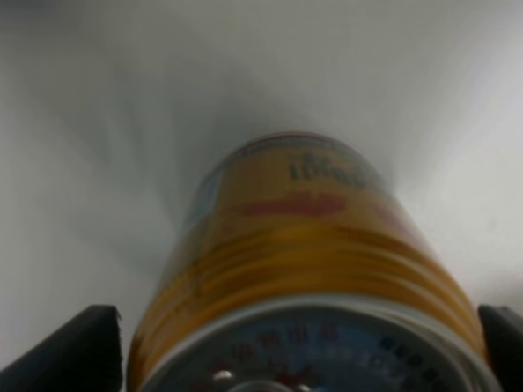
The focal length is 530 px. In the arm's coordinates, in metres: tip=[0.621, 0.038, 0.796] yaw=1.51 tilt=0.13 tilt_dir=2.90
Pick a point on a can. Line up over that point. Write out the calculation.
Can: at (294, 222)
Where the gripper would land: (283, 268)
Error right in the image ≈ -0.002 m
Error up in the image ≈ 0.035 m
Image right, in the arm's axes = (cos(yaw), sin(yaw)) = (cos(1.51), sin(1.51)) = (0.061, 0.998)
Image up, in the arm's axes = (-sin(yaw), cos(yaw)) = (-0.998, 0.061)
Move = error right × image right + error up × image up = -0.002 × (0.061, 0.998) + 0.035 × (-0.998, 0.061) = (-0.035, 0.000) m
Goal = tip + move = (0.621, 0.038) + (-0.035, 0.000) = (0.586, 0.038) m
Length of the move = √((-0.035)² + 0.000²) = 0.035 m
Lined up before the move (within 0.02 m)? 0.035 ≥ 0.02, so no
